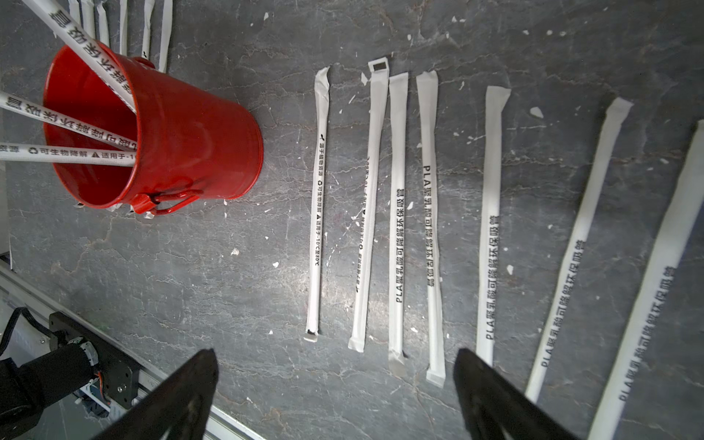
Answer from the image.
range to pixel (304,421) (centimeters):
26.5
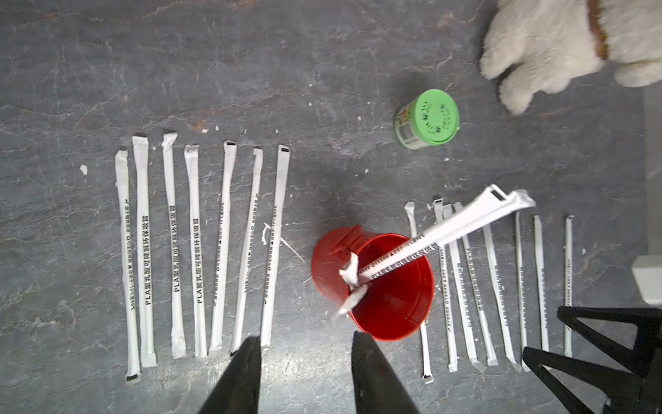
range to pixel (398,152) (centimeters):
41.4
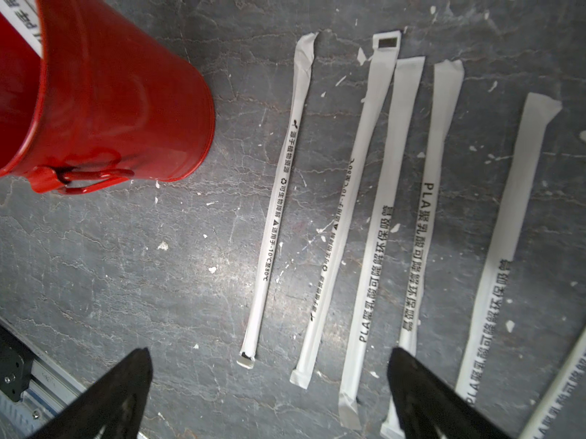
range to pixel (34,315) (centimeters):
26.4
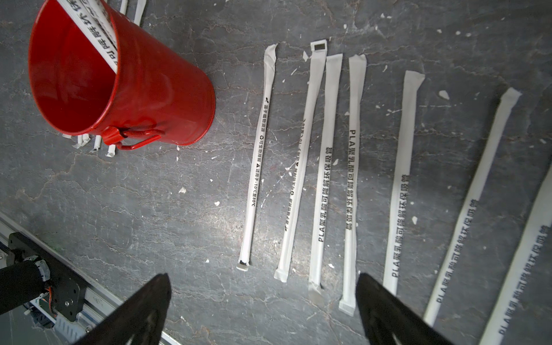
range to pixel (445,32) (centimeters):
16.4
